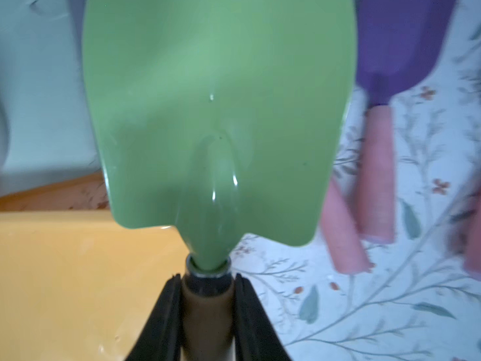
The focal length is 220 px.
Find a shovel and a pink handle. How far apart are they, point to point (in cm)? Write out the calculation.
Shovel: at (408, 2), depth ≈ 17.8 cm
Pink handle: at (377, 181), depth ≈ 17.2 cm
Offset across the image ≈ 13.7 cm
Depth offset = 17.8 − 17.2 = 0.6 cm
Distance = √(offset across the image² + depth offset²) = √(13.7² + 0.6²) = 13.7 cm
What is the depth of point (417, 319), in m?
0.191
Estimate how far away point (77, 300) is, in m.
0.218
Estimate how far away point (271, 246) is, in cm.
20.4
